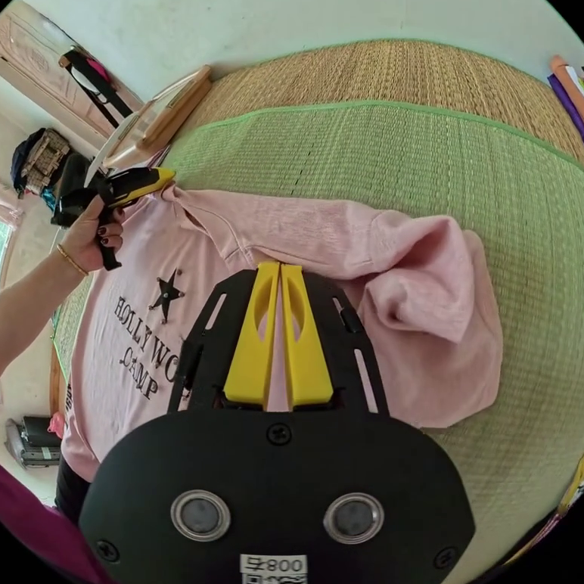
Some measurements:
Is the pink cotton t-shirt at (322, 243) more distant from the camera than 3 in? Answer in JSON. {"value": true}
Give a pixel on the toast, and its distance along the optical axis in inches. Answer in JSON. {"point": null, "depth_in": null}
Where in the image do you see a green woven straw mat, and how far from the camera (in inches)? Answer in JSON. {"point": [399, 151], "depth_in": 6}
